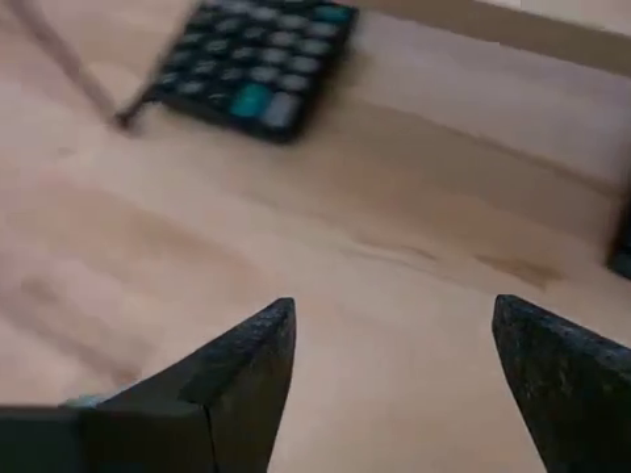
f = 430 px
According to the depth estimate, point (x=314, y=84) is 27 centimeters from the camera.
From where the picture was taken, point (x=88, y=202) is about 28 centimeters away.
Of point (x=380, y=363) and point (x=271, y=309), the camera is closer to point (x=271, y=309).
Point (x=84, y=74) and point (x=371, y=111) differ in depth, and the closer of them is point (x=371, y=111).
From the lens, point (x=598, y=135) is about 25 centimeters away.
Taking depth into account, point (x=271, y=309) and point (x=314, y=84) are 21 centimeters apart.
